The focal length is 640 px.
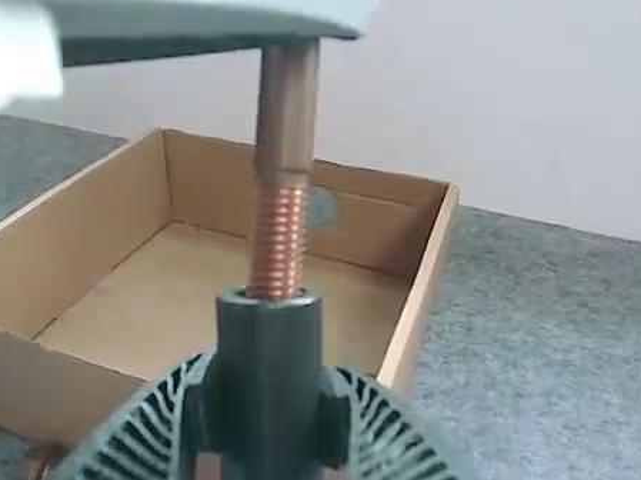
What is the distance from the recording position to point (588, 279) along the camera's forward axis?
1.287 ft

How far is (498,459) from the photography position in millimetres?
276

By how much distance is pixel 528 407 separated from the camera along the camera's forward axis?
0.301m

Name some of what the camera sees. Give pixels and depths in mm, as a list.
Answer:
- sleeve (267, 372): 108 mm

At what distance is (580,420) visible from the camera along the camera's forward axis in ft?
0.968

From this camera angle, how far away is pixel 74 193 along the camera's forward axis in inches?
13.45

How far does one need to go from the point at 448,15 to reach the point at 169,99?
0.773 ft

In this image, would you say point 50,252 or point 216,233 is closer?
point 50,252

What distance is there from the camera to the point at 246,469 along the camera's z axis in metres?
0.114

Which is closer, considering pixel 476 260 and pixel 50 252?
pixel 50 252

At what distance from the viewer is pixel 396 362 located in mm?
232

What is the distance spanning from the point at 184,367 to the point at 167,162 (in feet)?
1.061

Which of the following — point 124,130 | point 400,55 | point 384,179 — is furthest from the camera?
point 124,130

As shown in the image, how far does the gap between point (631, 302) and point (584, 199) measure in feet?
0.294

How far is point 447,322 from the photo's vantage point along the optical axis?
353mm

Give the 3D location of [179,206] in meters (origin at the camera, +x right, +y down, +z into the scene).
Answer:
(-0.095, -0.023, 0.439)

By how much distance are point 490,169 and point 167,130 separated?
22.0cm

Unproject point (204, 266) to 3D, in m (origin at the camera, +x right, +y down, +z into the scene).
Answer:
(-0.071, 0.016, 0.400)
